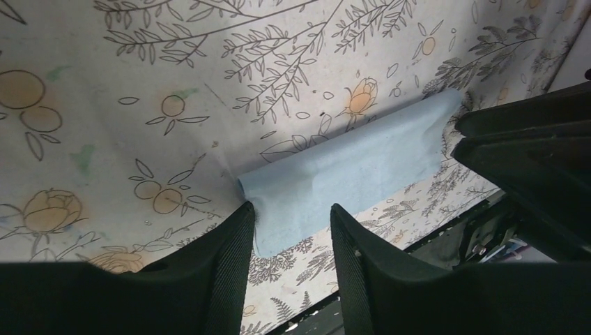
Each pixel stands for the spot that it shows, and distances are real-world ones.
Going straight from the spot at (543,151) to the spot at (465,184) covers 112 millimeters.
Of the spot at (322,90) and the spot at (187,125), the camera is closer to the spot at (187,125).
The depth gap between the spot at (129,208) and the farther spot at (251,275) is 56 millimeters.
